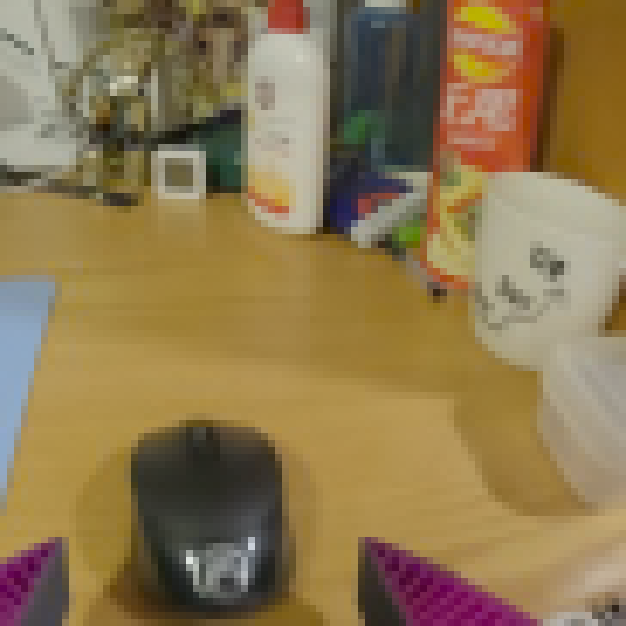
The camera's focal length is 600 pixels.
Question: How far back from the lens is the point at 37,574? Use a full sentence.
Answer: Relative to the camera, the point at 37,574 sits at a depth of 12.4 cm.

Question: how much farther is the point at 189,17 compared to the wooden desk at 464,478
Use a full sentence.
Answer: Seen from the camera, the point at 189,17 lies further off than the wooden desk at 464,478 by about 29.3 cm.

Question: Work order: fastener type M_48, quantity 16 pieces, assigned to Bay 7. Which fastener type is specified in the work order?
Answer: Fastener type M_48.

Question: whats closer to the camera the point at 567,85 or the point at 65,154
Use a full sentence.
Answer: The point at 567,85 and the point at 65,154 differ in depth, and the closer of them is the point at 567,85.

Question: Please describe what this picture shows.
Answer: The picture shows a cluttered tabletop holding a dark computer mouse, a white mug with black markings, a red-orange snack canister, a white bottle with a red cap and various other items, with magenta gripper fingers visible at the lower edge.

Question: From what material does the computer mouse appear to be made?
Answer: The computer mouse appears to be made of plastic.

